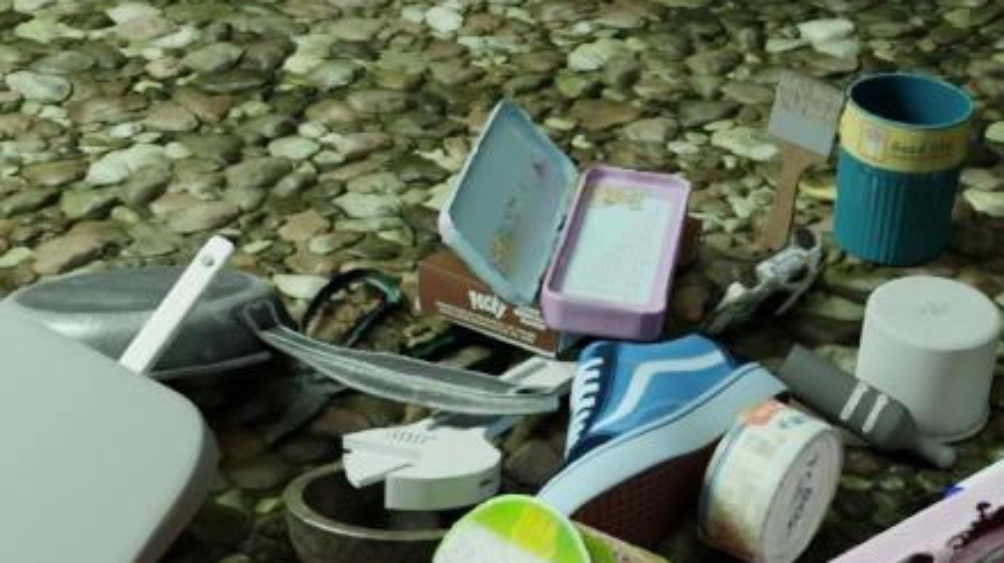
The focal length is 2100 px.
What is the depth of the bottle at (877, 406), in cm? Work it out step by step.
Edges: (783, 363), (952, 462)
Actual span ≈ 11.3 cm
Apparent span = sqrt((952 - 783)^2 + (462 - 363)^2) = 196 px
Distance from the camera = focal length * actual span / apparent span = 2100 * 11.3 / 196 = 121.1 cm
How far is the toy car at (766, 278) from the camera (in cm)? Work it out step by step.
Edges: (706, 335), (819, 243)
Actual span ≈ 9.3 cm
Apparent span = sqrt((819 - 706)^2 + (335 - 243)^2) = 146 px
Distance from the camera = focal length * actual span / apparent span = 2100 * 9.3 / 146 = 133.8 cm
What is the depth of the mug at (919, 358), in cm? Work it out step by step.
Edges: (927, 275), (928, 438)
Actual span ≈ 9.8 cm
Apparent span = sqrt((928 - 927)^2 + (438 - 275)^2) = 163 px
Distance from the camera = focal length * actual span / apparent span = 2100 * 9.8 / 163 = 126.3 cm
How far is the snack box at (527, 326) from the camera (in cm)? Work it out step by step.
Edges: (413, 298), (698, 238)
Actual span ≈ 18.5 cm
Apparent span = sqrt((698 - 413)^2 + (298 - 238)^2) = 291 px
Distance from the camera = focal length * actual span / apparent span = 2100 * 18.5 / 291 = 133.5 cm
